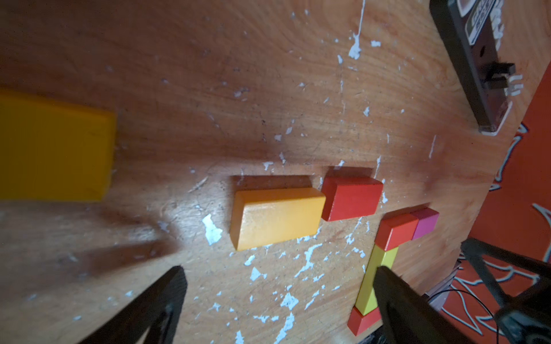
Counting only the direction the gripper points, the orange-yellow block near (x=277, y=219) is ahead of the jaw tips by 26 mm.
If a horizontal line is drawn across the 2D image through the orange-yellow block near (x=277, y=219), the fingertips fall below it.
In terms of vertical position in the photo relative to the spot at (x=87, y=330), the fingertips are further up.
